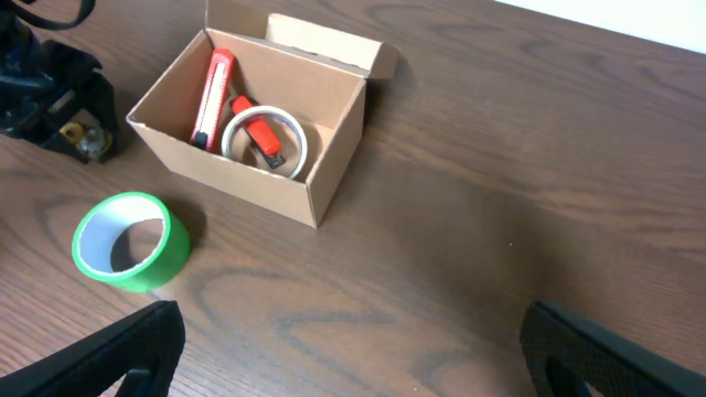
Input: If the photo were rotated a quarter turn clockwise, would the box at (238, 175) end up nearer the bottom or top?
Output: top
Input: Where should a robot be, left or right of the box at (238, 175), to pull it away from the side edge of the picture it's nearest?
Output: right
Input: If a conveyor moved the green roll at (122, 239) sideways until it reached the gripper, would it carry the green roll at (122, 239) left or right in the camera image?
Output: right
